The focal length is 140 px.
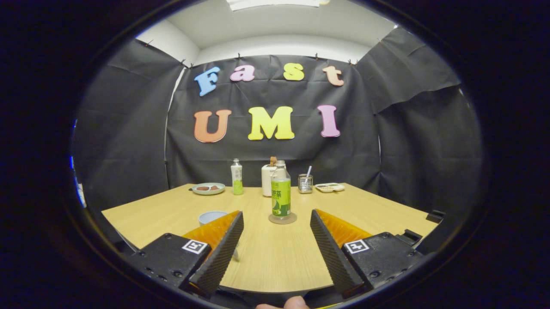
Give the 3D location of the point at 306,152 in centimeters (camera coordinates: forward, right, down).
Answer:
(97.4, 19.7, -3.6)

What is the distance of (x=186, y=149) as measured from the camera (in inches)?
37.05

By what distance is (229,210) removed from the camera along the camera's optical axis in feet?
1.546

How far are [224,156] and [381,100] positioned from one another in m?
1.299

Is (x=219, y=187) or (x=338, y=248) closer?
(x=338, y=248)

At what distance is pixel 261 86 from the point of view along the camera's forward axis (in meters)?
0.989

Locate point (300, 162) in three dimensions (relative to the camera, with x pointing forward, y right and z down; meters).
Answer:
(0.979, 0.151, 0.045)

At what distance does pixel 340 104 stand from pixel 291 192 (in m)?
0.841

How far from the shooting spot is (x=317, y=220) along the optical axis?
0.389ft

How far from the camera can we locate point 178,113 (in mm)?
948

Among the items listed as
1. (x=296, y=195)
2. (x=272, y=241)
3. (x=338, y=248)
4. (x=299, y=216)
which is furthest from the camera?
(x=296, y=195)

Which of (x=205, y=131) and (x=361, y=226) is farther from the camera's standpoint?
(x=205, y=131)

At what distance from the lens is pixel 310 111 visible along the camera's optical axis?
0.990 metres

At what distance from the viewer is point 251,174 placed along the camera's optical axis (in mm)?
968

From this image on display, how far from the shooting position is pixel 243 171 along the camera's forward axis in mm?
968

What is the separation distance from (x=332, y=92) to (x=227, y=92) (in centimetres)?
88.0

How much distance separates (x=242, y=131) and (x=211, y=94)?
52.0 centimetres

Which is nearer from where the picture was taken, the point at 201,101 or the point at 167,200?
the point at 167,200

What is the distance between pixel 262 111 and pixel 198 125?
0.549 meters

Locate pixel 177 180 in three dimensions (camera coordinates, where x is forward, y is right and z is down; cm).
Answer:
(92.4, -86.3, 22.5)

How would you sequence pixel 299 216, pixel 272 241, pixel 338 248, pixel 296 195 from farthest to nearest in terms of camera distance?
pixel 296 195, pixel 299 216, pixel 272 241, pixel 338 248

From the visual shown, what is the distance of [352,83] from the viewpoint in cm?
93.5

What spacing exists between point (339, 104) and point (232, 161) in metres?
0.970
